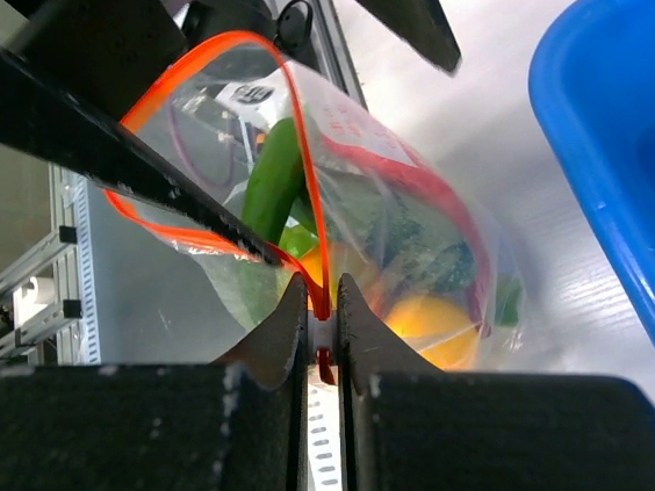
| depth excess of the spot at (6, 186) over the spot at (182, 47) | 1310 mm. |
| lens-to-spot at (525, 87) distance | 352 mm. |
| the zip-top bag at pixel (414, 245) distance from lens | 218 mm. |
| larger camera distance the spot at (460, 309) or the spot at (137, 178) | The spot at (460, 309). |
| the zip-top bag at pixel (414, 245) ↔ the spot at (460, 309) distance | 43 mm. |
